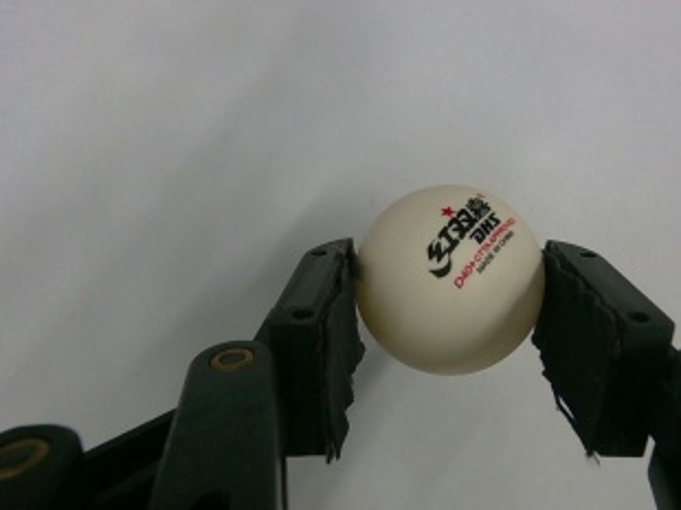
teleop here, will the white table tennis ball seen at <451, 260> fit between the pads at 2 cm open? No
